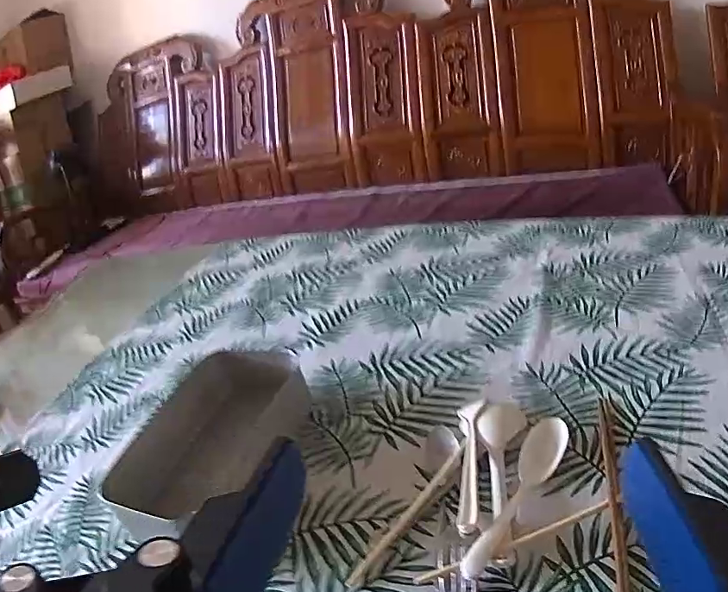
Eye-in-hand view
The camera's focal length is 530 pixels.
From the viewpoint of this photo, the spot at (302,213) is 1426 millimetres away.
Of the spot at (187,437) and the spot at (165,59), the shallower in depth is the spot at (187,437).
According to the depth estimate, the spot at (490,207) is 1164 millimetres from the camera.
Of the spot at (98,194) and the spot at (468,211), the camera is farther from the spot at (98,194).
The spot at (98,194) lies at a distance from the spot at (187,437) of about 1857 millimetres.
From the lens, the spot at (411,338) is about 565 millimetres away.
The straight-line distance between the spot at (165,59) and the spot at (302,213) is 917 millimetres.
